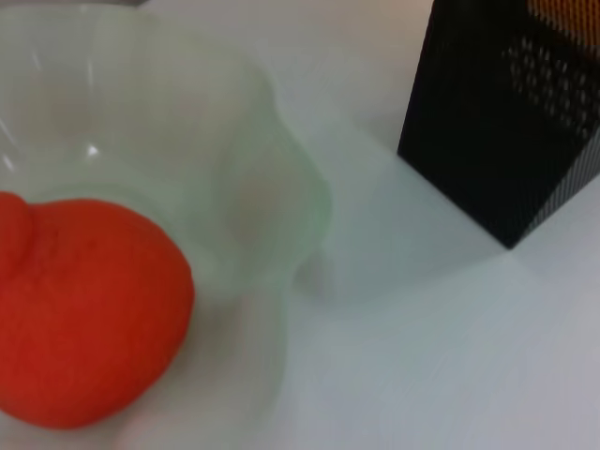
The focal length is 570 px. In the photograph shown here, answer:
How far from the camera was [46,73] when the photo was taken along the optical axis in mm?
259

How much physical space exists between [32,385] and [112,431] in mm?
45

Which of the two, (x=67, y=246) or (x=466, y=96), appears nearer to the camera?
(x=67, y=246)

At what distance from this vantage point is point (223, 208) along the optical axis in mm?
259

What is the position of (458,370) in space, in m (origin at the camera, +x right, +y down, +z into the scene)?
(0.066, 0.057, 0.229)

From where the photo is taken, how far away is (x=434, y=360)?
0.231 m

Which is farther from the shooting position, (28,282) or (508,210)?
(508,210)

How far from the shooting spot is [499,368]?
0.229 metres

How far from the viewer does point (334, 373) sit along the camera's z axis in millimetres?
229

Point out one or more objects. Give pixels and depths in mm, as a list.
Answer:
- pen holder (506,112): 204 mm
- orange (80,320): 180 mm
- pale green fruit plate (235,179): 258 mm

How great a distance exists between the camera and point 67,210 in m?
0.196

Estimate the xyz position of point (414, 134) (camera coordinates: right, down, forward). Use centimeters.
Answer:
(5.4, -4.2, 25.6)

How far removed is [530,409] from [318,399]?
0.081m

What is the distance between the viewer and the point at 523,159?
21.2cm

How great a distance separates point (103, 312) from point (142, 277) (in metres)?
0.017

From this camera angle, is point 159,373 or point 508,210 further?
point 508,210

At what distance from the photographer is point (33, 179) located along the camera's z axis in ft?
0.889

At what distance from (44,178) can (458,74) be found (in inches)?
7.51
